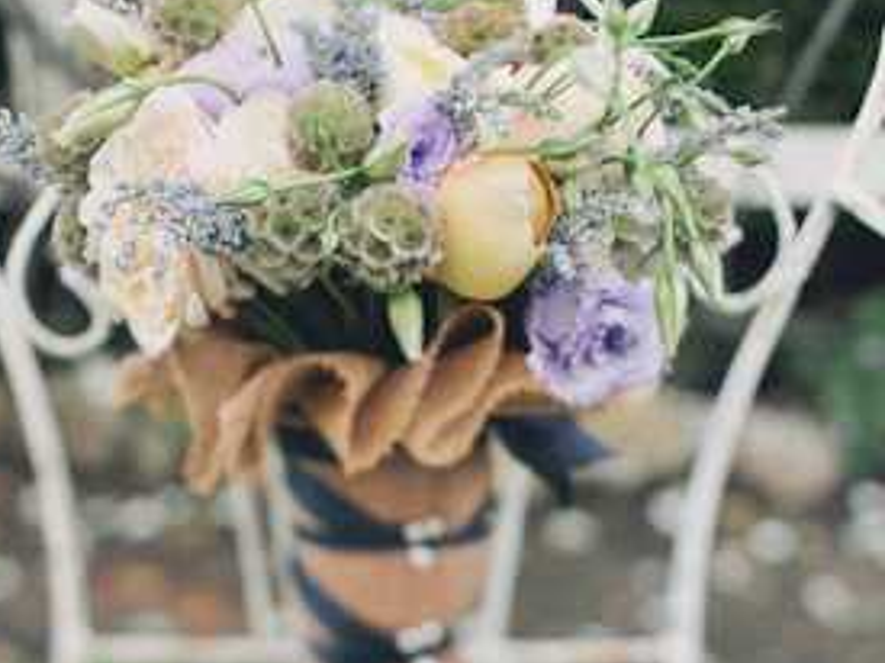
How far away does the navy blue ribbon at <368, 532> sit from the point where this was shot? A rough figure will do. 1.3 meters.
